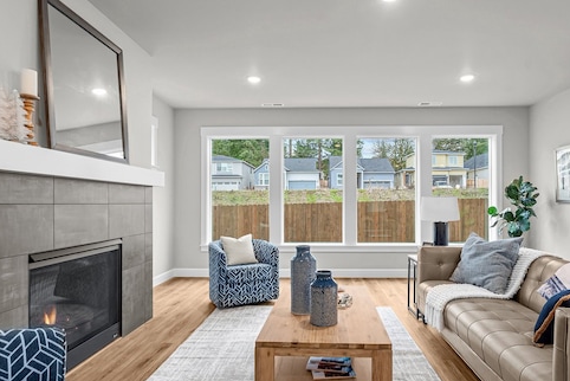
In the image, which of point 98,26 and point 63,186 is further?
point 98,26

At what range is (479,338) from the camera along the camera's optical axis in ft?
7.49

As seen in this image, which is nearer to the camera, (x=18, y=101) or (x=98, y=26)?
(x=18, y=101)

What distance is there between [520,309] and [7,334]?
286cm

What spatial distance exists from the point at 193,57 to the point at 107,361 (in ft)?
9.00

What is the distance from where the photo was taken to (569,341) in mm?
1460

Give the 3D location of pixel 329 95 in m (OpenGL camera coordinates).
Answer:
(0.58, 1.22, -5.37)

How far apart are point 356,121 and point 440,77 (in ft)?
5.45

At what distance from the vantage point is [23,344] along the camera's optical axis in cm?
158

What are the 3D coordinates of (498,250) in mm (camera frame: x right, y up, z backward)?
(1748, -488, -3298)

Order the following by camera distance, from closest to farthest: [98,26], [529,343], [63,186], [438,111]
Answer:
1. [529,343]
2. [63,186]
3. [98,26]
4. [438,111]

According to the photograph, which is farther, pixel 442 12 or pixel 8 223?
pixel 442 12

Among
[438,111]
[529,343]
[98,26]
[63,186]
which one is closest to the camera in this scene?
[529,343]

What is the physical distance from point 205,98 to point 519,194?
14.3ft

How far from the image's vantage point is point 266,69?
14.3ft

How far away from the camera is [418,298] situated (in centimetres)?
379

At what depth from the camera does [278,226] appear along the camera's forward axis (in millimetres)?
6155

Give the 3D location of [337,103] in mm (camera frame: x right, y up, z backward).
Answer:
(739, 1202, -5805)

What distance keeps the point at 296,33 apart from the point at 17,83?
6.60 ft

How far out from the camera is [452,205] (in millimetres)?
4281

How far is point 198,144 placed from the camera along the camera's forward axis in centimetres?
624

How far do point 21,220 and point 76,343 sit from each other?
102 cm

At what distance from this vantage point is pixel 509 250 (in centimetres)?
327
